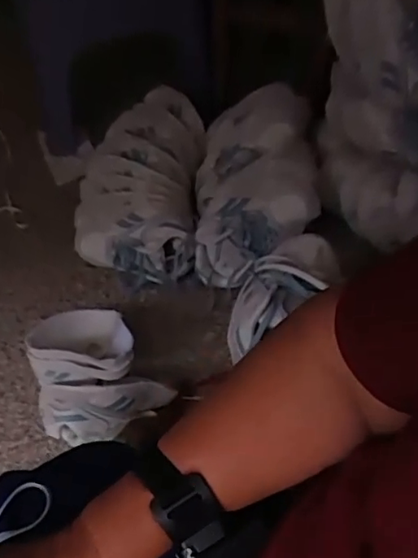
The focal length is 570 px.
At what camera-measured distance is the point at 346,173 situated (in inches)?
38.67

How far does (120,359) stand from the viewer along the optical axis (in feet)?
2.594

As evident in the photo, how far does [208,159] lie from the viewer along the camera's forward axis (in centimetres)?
107.4

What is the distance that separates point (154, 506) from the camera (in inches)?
12.44

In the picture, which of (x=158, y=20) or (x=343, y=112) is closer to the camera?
(x=343, y=112)

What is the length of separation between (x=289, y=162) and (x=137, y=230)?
275 millimetres

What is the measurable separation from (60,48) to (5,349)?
0.676m

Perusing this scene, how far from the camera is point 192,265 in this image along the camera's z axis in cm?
103.2

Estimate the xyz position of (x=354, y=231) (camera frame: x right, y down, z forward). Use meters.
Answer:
(0.239, -0.070, 1.021)

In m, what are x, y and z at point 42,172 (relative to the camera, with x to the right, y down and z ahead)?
(-0.376, -0.229, 1.305)

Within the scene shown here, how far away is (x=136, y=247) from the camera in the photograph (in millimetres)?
1019

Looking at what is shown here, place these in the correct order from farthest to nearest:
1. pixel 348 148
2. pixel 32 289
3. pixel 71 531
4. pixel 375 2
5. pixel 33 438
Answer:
1. pixel 32 289
2. pixel 348 148
3. pixel 33 438
4. pixel 375 2
5. pixel 71 531

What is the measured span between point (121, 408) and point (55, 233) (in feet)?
1.678

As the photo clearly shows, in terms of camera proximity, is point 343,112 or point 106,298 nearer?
point 343,112

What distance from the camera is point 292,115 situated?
1.039 meters

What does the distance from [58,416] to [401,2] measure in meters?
0.688

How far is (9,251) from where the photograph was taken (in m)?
1.179

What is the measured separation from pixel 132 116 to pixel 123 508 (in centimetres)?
99.4

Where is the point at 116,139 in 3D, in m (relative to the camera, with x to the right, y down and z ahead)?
(-0.184, -0.259, 1.154)

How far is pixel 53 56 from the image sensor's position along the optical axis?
134.4 centimetres

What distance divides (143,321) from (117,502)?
0.743 metres

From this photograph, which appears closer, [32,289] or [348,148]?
[348,148]

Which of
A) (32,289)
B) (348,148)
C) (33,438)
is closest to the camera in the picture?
(33,438)
